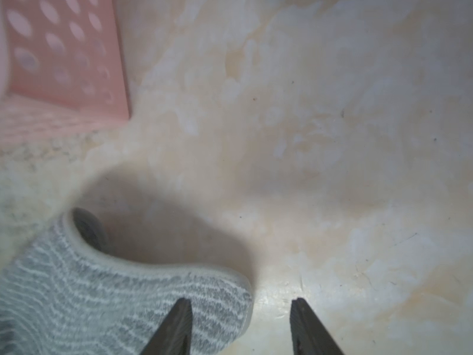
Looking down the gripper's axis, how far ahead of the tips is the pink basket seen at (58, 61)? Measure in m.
Something like 0.058 m.
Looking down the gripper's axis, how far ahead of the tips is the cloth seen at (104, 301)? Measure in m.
Something like 0.023 m.
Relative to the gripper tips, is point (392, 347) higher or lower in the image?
In the image, point (392, 347) appears lower than the gripper tips.
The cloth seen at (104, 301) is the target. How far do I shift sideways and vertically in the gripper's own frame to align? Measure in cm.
Shift 9.6 cm to the left and 3.7 cm down.
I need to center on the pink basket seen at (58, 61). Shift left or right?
Going by the photo, left.
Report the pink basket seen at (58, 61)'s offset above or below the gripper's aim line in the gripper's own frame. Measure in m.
It's 0.095 m up.
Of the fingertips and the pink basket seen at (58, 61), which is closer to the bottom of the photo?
The fingertips are nearer the bottom of the photo than the pink basket seen at (58, 61).
